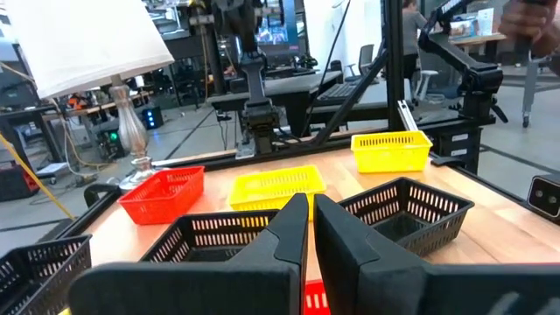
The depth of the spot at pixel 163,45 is 59.4 cm.
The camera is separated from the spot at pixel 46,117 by 371.1 cm.
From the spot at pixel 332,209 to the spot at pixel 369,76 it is 71.6 cm.
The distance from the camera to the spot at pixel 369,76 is 73.2 cm.
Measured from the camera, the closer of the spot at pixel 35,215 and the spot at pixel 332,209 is the spot at pixel 332,209.
